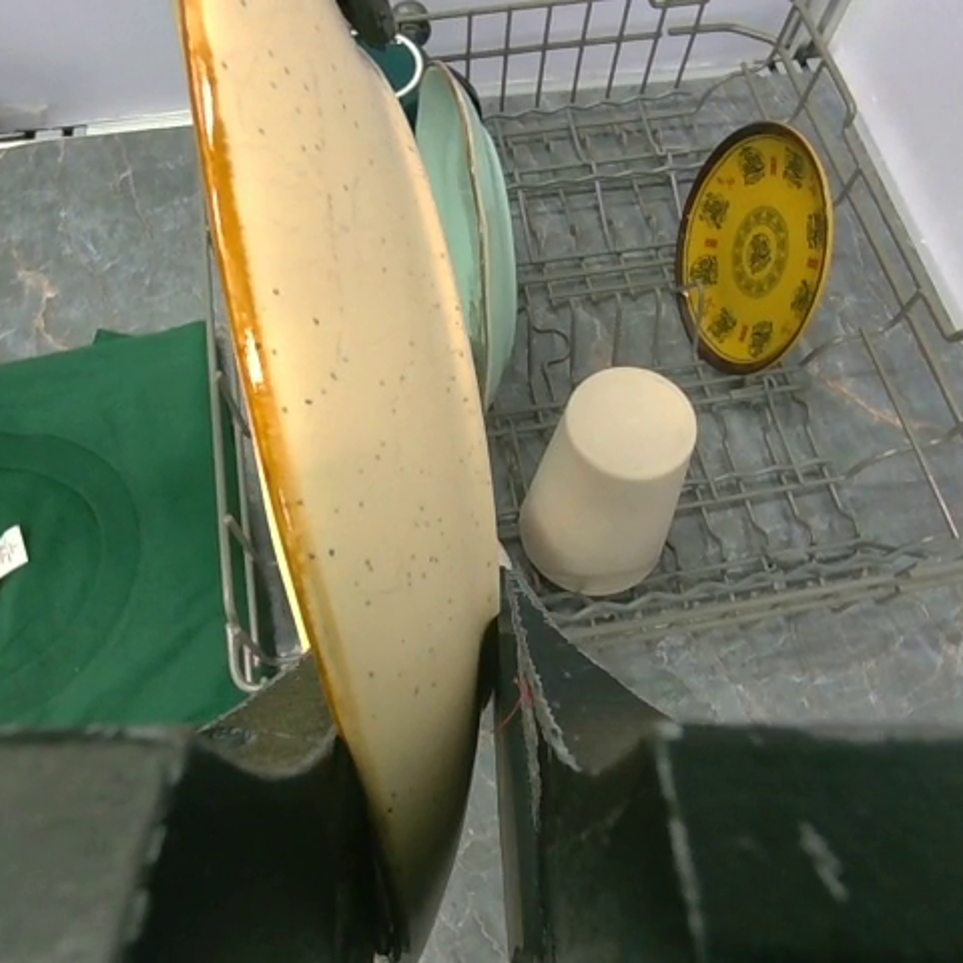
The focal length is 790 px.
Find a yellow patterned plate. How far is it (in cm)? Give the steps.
Position in the image: (755, 241)
Edges: (745, 371), (764, 123)
Size in the image = √((764 - 745)² + (371 - 123)²) = 249 px
Physical size ≈ 14.7 cm
Distance from the camera = focal length · physical size / size in the image = 790 · 14.7 / 249 = 46.6 cm
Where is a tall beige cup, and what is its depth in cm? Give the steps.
Position in the image: (598, 506)
Edges: (544, 455), (675, 505)
Size in the image = √((675 - 544)² + (505 - 455)²) = 140 px
Physical size ≈ 6.9 cm
Distance from the camera = focal length · physical size / size in the image = 790 · 6.9 / 140 = 38.9 cm
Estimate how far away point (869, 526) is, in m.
0.50
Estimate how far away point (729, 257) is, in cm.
51.9
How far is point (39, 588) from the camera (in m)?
0.44
